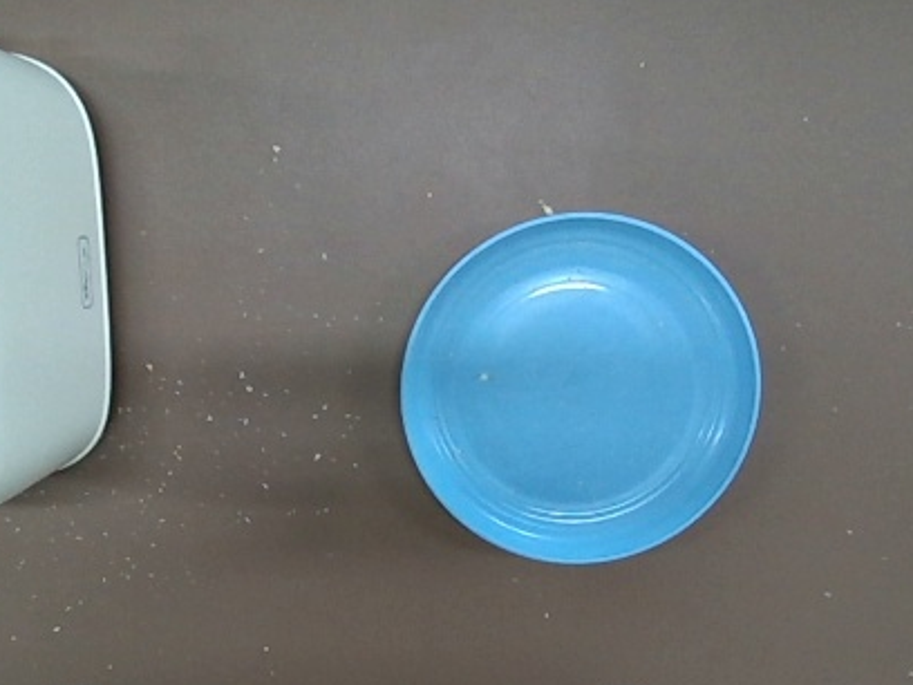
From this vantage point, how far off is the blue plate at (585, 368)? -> 49.7 cm.
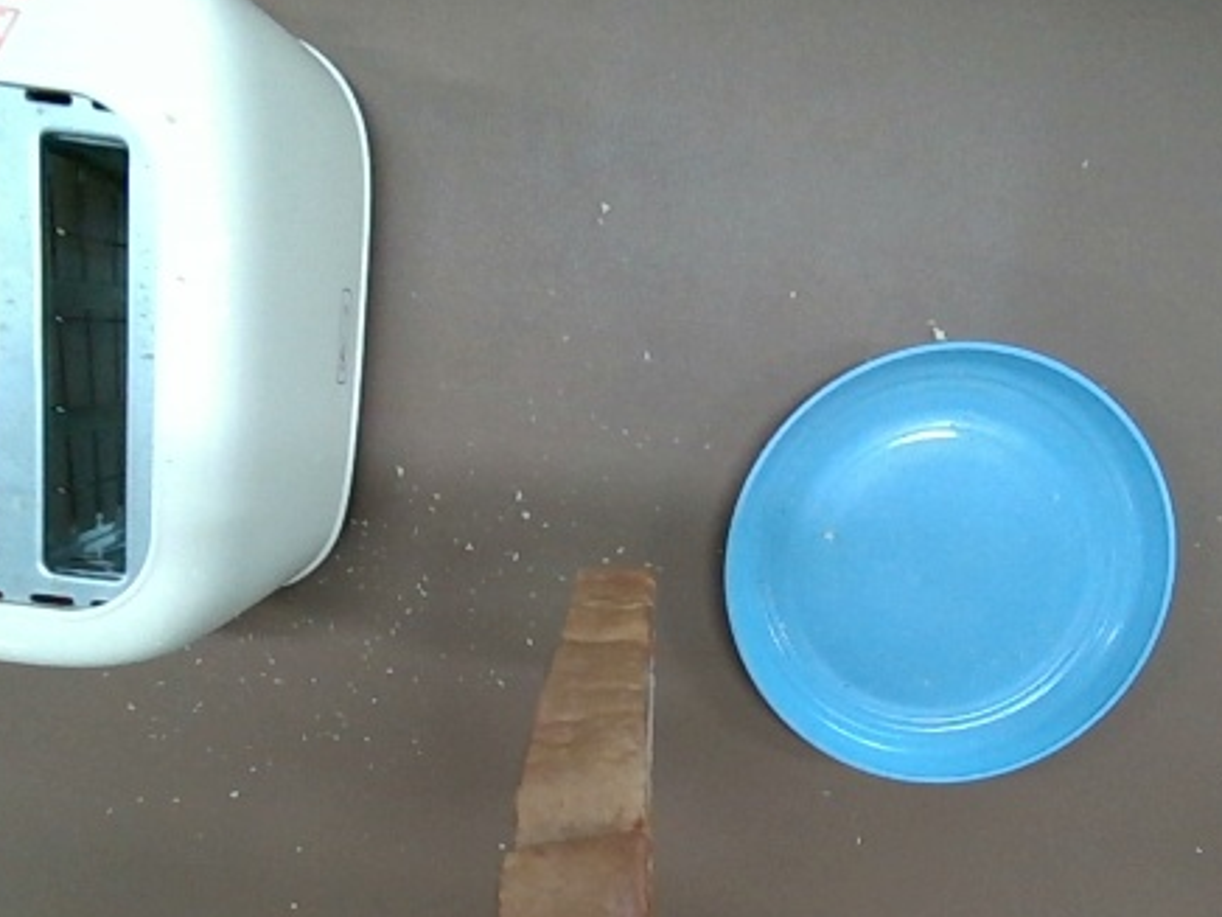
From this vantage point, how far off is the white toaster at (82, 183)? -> 32.4 cm.
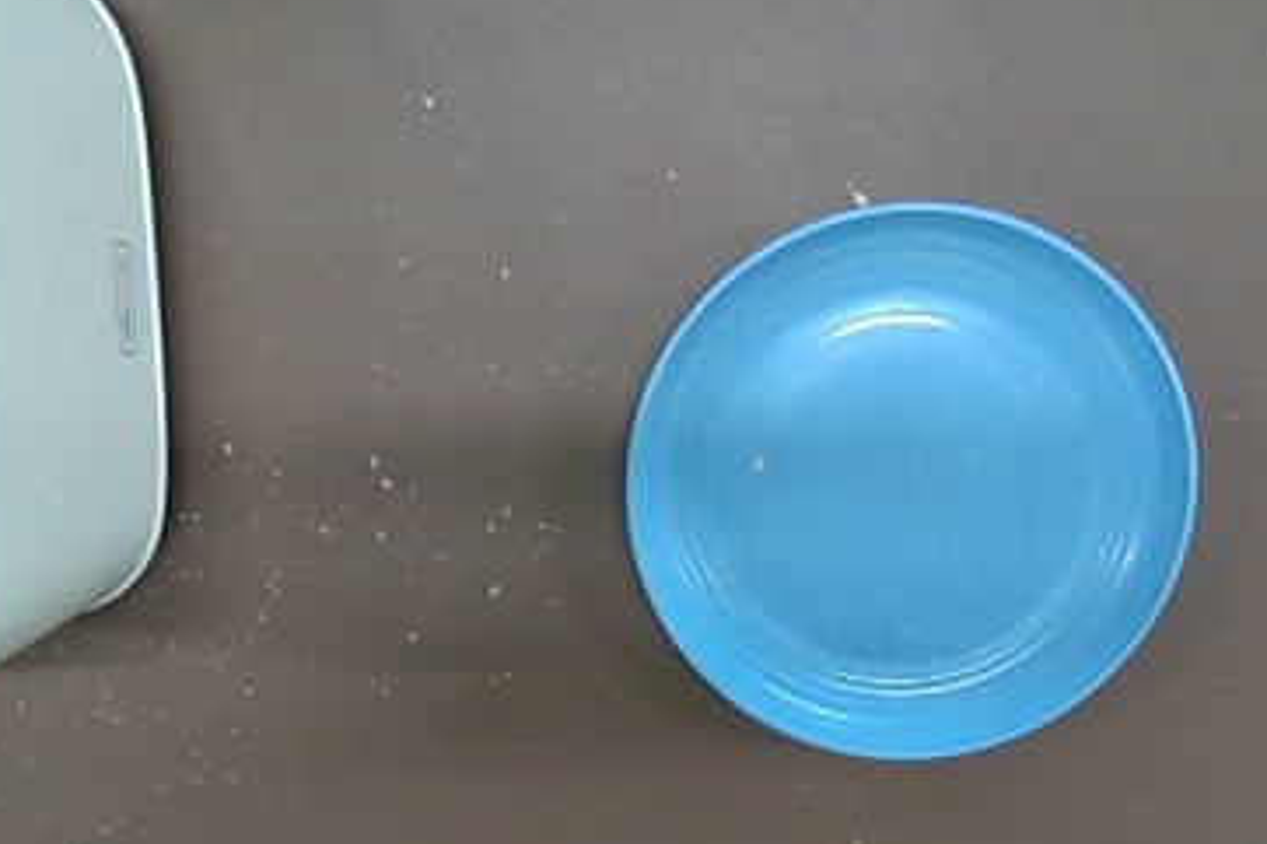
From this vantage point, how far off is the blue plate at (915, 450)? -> 49.1 cm.
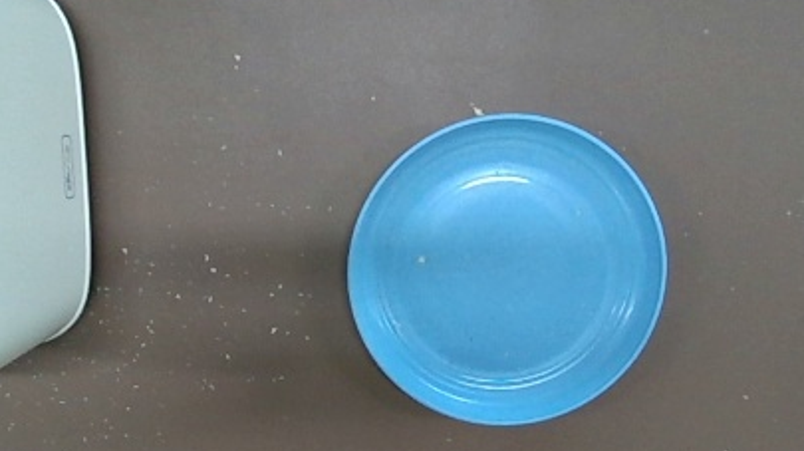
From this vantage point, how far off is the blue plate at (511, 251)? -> 49.7 cm.
